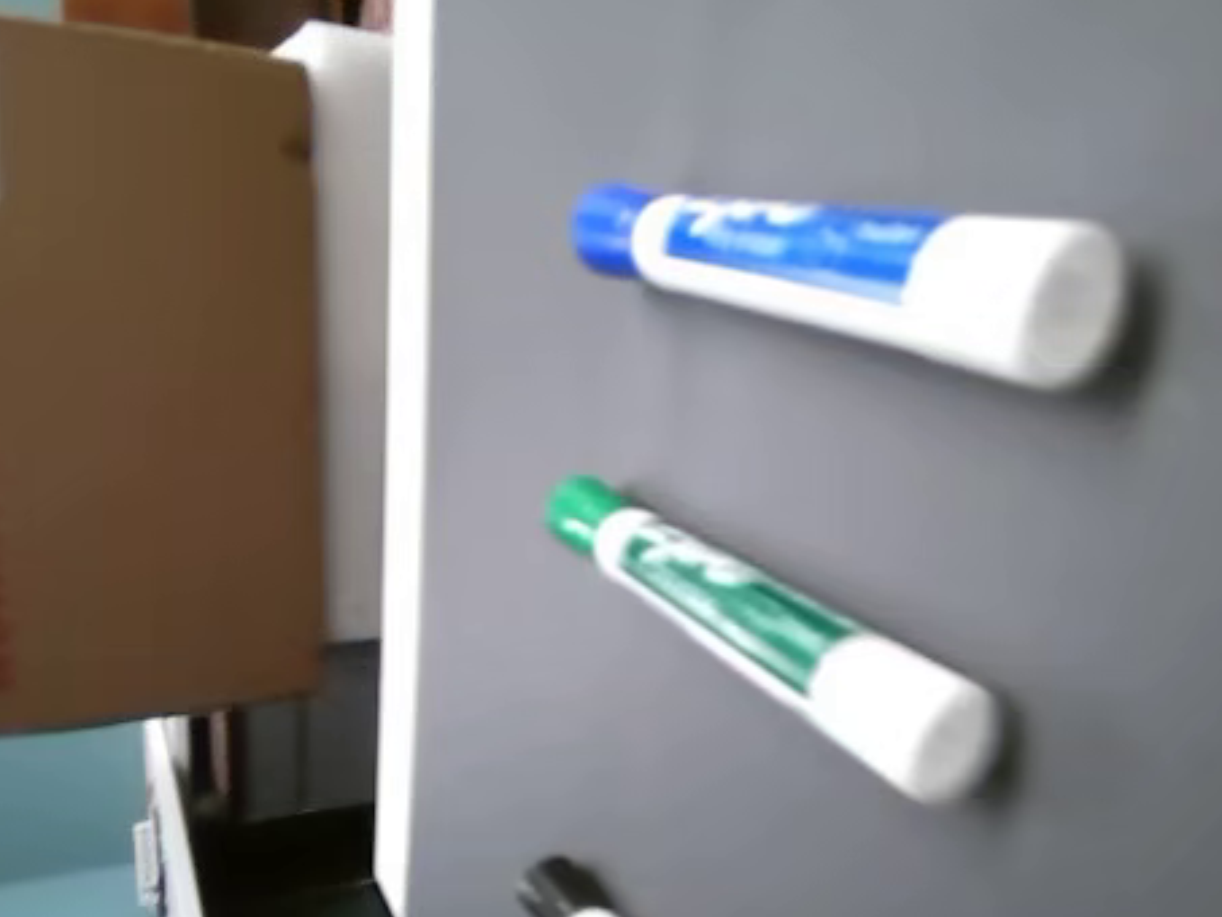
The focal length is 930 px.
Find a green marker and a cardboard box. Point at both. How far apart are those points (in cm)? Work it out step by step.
Green marker: at (762, 635), depth ≈ 15.4 cm
Cardboard box: at (79, 365), depth ≈ 56.0 cm
Difference across the image ≈ 37.2 cm
Depth difference = 56.0 - 15.4 = 40.6 cm
Distance = √(difference across the image² + depth difference²) = √(37.2² + 40.6²) = 55.1 cm
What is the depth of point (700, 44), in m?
0.18
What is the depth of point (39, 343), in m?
0.55
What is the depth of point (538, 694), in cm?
27.7
